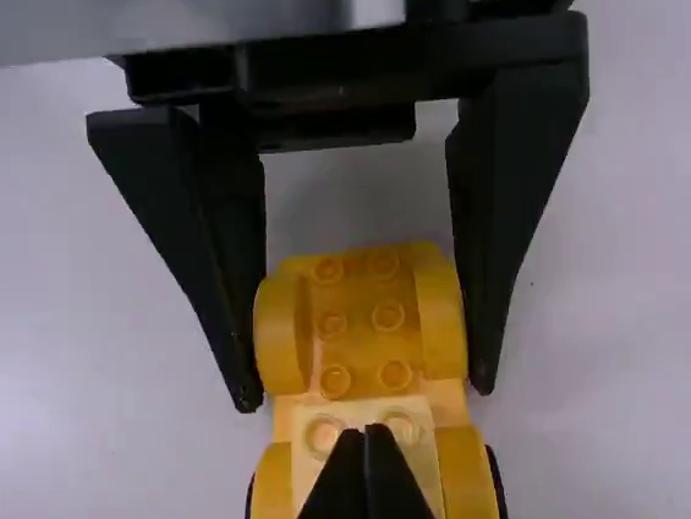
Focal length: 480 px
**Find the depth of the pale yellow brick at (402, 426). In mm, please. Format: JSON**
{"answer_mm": 107}

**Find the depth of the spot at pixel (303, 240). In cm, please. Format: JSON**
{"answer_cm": 16.7}

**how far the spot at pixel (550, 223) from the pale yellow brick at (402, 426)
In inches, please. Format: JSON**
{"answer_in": 3.5}

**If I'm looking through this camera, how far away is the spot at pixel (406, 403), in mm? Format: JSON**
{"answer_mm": 111}

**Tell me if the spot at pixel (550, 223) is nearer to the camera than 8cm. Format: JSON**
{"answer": false}

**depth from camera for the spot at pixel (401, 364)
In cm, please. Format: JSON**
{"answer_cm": 11.6}

